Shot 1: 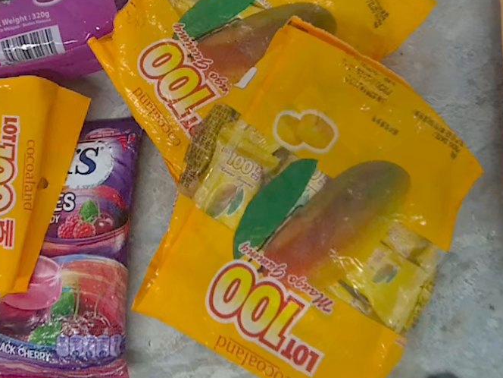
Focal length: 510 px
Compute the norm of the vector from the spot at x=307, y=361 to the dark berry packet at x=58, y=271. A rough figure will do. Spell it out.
Sixteen centimetres

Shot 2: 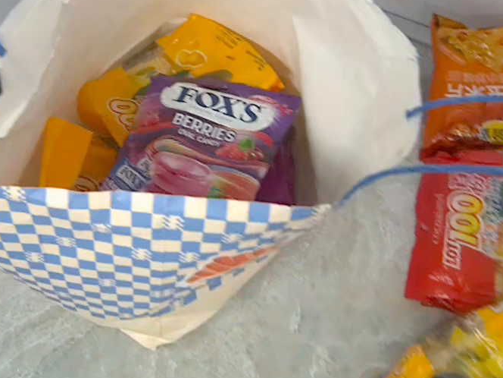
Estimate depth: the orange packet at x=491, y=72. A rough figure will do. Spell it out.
Fifty-two centimetres

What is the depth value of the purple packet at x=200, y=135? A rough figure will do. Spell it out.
Forty-two centimetres

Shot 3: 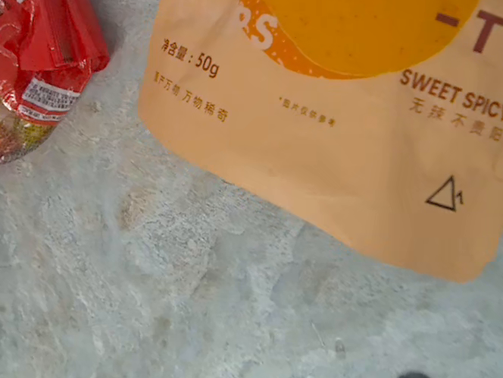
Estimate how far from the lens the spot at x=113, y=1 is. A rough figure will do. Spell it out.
Twenty-seven centimetres

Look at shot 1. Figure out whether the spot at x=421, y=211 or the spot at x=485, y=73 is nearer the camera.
The spot at x=421, y=211

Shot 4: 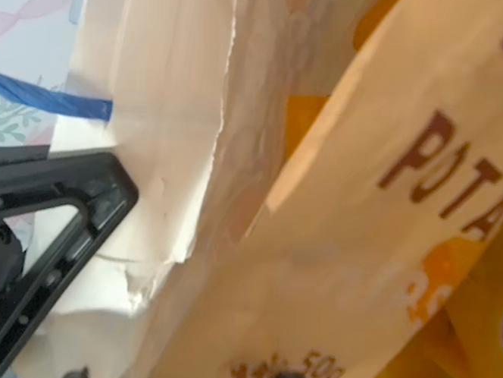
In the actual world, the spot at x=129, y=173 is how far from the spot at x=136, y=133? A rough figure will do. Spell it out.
One centimetre

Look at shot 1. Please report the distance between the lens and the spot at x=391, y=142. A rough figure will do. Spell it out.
Twenty-eight centimetres

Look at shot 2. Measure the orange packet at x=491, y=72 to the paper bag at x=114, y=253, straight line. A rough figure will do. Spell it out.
Forty centimetres

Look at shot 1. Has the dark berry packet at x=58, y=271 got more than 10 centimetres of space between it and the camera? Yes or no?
Yes

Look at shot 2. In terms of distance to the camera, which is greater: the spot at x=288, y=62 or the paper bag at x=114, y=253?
The spot at x=288, y=62

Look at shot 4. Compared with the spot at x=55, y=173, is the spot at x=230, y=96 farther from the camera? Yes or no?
Yes

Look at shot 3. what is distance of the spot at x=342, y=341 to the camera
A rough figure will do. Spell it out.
Twenty-five centimetres

